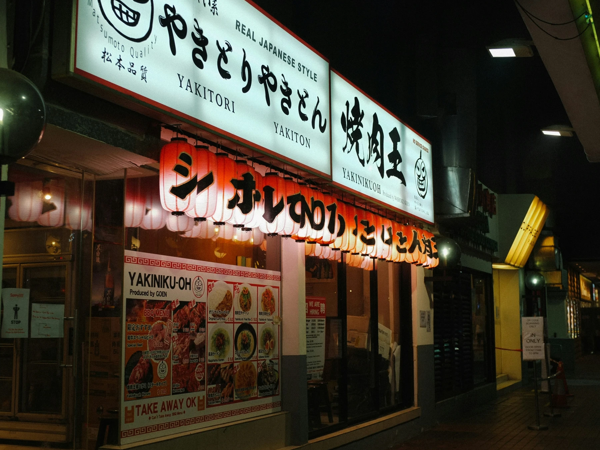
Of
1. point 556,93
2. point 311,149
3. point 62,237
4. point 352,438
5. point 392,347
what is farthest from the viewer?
point 556,93

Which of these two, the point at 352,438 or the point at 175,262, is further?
the point at 352,438

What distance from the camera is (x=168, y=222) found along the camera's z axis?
6.50 metres

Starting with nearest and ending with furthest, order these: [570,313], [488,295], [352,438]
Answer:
[352,438] < [488,295] < [570,313]

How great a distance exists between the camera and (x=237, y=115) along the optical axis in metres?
6.20

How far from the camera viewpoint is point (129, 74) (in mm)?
4886

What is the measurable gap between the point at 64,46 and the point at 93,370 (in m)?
2.80

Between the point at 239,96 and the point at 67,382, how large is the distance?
9.52 feet

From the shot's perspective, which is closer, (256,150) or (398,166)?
(256,150)

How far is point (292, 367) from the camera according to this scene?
26.1 feet

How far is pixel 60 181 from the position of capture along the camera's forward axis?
18.7ft

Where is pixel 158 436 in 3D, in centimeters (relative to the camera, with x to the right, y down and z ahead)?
(-127, 189, 608)

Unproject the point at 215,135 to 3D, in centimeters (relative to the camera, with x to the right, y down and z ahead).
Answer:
(-74, -78, 589)

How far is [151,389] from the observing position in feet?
19.9

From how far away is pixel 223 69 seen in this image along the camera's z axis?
19.7 feet

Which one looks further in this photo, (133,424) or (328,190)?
(328,190)

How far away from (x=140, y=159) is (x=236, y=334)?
2.52 meters

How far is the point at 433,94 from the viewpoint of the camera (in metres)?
11.7

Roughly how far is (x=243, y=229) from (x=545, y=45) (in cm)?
424

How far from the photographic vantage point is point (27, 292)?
4.98 metres

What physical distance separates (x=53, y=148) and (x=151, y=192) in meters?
1.33

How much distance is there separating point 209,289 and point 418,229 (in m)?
4.88

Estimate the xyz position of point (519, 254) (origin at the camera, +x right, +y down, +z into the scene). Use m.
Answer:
(6.13, 0.82, 18.87)
